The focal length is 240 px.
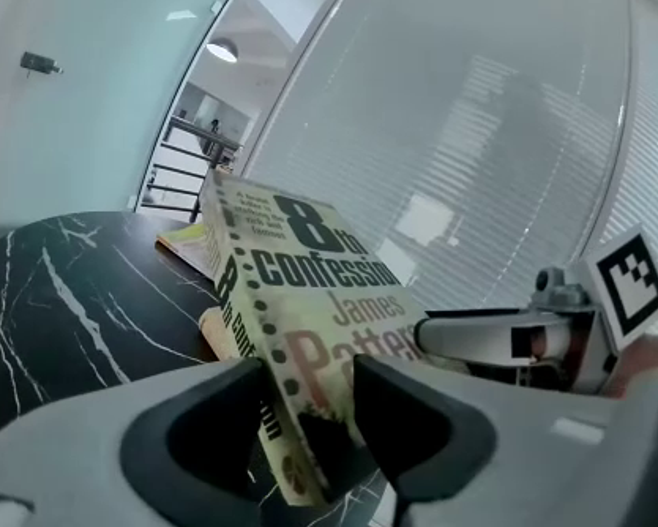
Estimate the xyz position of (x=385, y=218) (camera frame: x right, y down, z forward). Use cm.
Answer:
(18.1, -14.2, 74.1)

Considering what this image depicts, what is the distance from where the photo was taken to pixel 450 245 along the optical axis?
66.6 centimetres

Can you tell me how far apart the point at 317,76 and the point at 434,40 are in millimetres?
453

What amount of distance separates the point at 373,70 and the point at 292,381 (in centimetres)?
95.8

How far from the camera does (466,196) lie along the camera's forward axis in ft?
2.06

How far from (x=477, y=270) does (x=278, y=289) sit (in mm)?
690

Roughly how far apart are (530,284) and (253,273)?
746 mm

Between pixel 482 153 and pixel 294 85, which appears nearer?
pixel 482 153

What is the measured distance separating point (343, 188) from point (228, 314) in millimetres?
743

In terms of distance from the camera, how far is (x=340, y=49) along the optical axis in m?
0.72

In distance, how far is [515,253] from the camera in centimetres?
58.4

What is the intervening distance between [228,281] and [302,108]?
0.94 m

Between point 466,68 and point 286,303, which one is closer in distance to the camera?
point 286,303

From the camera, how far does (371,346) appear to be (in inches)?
5.07

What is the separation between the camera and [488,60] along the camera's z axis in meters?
0.52

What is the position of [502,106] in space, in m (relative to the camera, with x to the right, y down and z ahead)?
(0.521, -0.451, 0.537)

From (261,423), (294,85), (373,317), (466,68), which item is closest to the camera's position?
(261,423)

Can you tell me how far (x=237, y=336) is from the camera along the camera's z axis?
0.357 ft

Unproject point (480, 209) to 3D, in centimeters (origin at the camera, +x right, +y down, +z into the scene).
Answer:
(43.6, -15.0, 61.5)

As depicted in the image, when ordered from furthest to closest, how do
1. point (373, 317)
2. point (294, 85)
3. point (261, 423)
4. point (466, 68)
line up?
point (294, 85), point (466, 68), point (373, 317), point (261, 423)

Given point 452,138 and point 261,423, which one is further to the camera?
point 452,138

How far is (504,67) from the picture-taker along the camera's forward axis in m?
0.51

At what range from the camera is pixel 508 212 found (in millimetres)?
581
